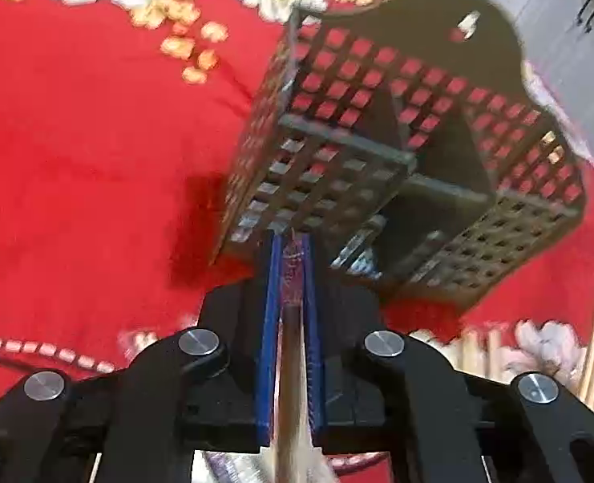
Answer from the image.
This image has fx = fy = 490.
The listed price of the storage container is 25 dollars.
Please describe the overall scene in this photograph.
A dark gripper with blue-lined fingers holds a slender, stick-like object above a red cloth with pale floral patterns. A perforated, compartmented container stands on the cloth beyond the fingers.
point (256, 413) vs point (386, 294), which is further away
Point (386, 294)
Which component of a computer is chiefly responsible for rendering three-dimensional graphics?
The graphics processing unit (GPU)
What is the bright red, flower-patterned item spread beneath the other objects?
A patterned cloth
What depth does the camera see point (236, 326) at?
Approximately 3.5 inches
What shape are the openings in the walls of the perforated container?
The openings are roughly square.
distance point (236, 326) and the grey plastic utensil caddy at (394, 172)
Approximately 5.5 inches
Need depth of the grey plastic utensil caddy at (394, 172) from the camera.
Approximately 8.2 inches
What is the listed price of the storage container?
The listed price of the storage container is 25 dollars.
